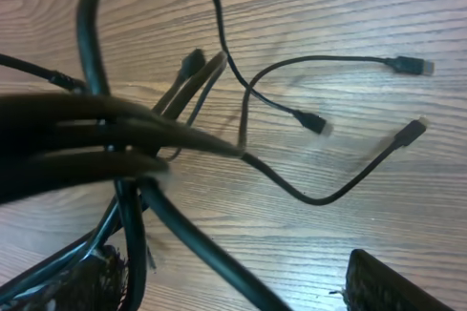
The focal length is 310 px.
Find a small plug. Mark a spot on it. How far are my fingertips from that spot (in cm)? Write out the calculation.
Where the fingertips would meet: pixel (239, 263), depth ≈ 9.5 cm
Small plug: pixel (407, 65), depth ≈ 30.6 cm
Ahead = object depth - fingertip depth = 30.6 - 9.5 = 21.1 cm
Right of the fingertips ≈ 16.6 cm
Down from the fingertips ≈ -11.9 cm
Total distance = √(ahead² + right² + down²) = √(21.1² + 16.6² + (-11.9)²) = 29.4 cm
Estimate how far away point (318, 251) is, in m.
0.36
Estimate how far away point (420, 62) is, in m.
0.30
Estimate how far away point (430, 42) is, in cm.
29.8
